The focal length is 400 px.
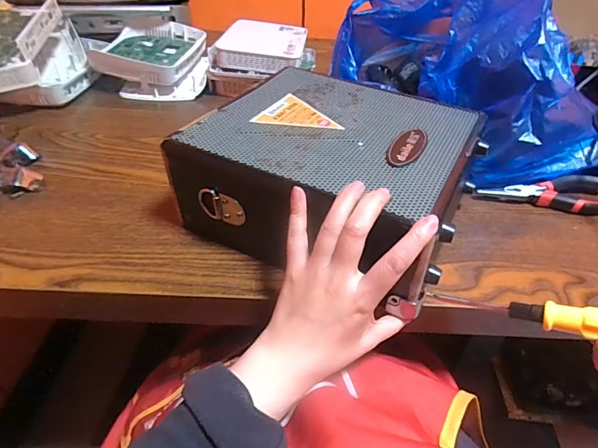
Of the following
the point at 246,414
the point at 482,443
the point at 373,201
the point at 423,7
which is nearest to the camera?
the point at 246,414

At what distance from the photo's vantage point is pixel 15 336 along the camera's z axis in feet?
2.996

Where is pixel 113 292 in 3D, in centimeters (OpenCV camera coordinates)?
(-14.8, 5.5, 34.2)

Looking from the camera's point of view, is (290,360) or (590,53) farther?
(590,53)

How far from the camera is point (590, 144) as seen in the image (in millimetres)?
442

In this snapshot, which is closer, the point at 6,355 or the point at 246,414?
the point at 246,414

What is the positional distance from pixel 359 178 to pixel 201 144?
13.2 centimetres

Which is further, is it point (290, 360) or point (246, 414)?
point (290, 360)

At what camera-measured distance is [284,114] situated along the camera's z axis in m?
0.384

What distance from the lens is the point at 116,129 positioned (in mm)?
534

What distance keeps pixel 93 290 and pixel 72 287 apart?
0.058 feet

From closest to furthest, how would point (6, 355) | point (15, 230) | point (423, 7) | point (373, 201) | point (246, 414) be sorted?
point (246, 414)
point (373, 201)
point (15, 230)
point (423, 7)
point (6, 355)

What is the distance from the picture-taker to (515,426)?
884 millimetres

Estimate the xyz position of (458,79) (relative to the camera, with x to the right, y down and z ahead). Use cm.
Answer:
(18.6, -16.8, 45.4)

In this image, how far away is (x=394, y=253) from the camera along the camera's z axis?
0.843 feet

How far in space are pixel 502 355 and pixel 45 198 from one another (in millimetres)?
982

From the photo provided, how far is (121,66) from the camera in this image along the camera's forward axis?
0.574 m

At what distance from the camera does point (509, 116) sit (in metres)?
0.395

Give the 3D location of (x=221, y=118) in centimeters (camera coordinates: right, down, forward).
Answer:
(-6.8, -9.5, 37.1)

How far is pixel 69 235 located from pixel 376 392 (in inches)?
11.91

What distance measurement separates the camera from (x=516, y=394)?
0.928m

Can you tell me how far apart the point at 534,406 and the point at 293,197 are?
0.953 m

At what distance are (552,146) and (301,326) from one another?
0.327m
